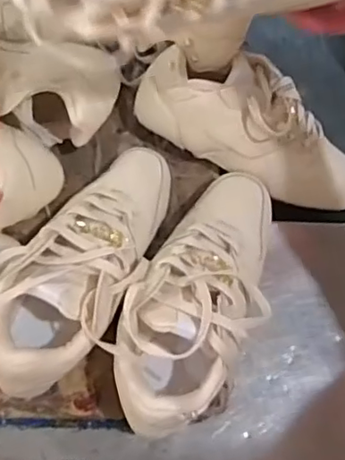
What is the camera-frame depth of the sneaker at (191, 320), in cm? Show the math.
Edge pixels: (260, 182), (132, 430)
Actual size parallel to the image plane: about 23.8 cm
Size in the image = sqrt((260 - 132)^2 + (430 - 182)^2) = 279 px
Focal length: about 580 px
Depth = focal length * actual size / size in the image = 580 * 23.8 / 279 = 49.5 cm
